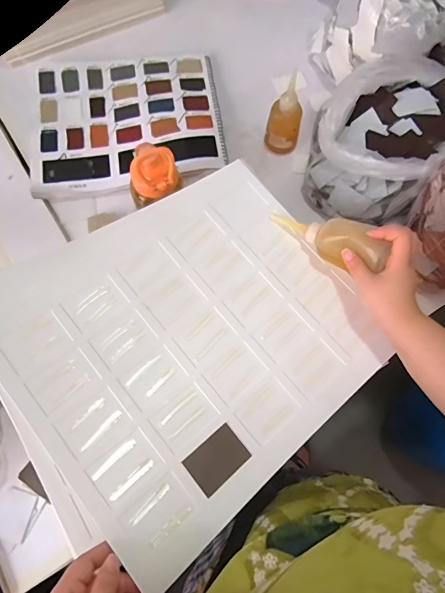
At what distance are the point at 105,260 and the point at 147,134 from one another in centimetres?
35.6

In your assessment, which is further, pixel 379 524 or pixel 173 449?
pixel 173 449

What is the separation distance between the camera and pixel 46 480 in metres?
0.416

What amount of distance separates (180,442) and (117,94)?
27.04 inches

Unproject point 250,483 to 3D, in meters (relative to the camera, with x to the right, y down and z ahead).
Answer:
(0.031, 0.210, 0.444)

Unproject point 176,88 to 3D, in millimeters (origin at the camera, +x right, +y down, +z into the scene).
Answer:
(-91, -417, 793)

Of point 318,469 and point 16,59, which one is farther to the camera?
point 318,469

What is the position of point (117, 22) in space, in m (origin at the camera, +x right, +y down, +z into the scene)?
(-0.225, -0.588, 0.848)

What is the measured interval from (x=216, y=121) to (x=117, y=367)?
20.76 inches

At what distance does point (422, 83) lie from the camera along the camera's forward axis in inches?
27.96

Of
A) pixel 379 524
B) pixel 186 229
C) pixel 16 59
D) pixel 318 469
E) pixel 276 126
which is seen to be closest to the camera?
pixel 379 524

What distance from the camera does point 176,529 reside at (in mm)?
411

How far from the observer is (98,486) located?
413 mm

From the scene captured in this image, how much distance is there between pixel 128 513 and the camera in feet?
1.339

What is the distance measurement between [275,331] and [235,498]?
0.204 metres

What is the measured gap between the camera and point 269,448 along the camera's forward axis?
0.464 meters

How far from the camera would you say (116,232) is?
54.8cm

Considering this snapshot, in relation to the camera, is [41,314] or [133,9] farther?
[133,9]

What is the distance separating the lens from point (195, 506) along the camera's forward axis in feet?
1.393

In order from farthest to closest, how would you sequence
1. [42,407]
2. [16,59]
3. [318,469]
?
1. [318,469]
2. [16,59]
3. [42,407]

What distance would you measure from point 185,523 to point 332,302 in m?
0.323

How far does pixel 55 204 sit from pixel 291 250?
45.6cm

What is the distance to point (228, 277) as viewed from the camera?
0.539 metres
